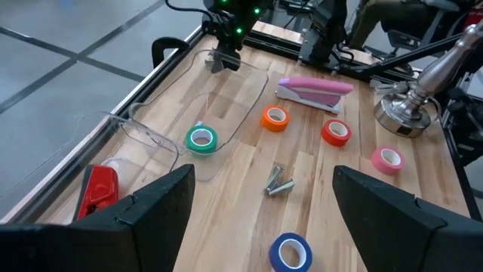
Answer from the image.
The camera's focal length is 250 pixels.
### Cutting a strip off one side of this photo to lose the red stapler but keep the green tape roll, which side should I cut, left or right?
left

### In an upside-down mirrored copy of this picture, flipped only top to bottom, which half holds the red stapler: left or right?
left

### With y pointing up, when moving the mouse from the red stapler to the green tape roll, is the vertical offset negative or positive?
positive

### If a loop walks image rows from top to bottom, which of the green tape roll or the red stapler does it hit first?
the green tape roll

